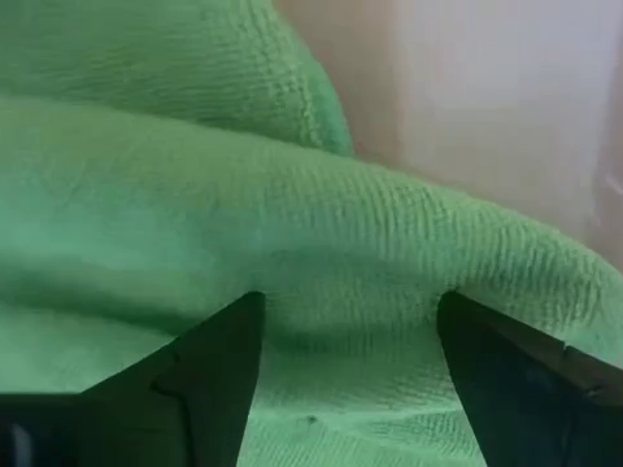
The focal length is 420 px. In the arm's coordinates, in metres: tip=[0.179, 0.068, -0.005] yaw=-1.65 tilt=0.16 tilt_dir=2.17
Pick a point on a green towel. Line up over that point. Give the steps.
Green towel: pixel (97, 214)
Spot straight below the gripper: (352, 307)
Error right in the image ≈ -0.059 m
Error up in the image ≈ 0.026 m
Image right, in the arm's axes = (cos(yaw), sin(yaw)) = (cos(-1.65), sin(-1.65)) = (-0.079, -0.997)
Image up, in the arm's axes = (-sin(yaw), cos(yaw)) = (0.997, -0.079)
Move = error right × image right + error up × image up = -0.059 × (-0.079, -0.997) + 0.026 × (0.997, -0.079) = (0.031, 0.057) m
New position = tip + move = (0.179, 0.068) + (0.031, 0.057) = (0.210, 0.125) m
Distance to move = √(0.031² + 0.057²) = 0.065 m
Lined up already (within 0.02 m)? 0.065 ≥ 0.02, so no
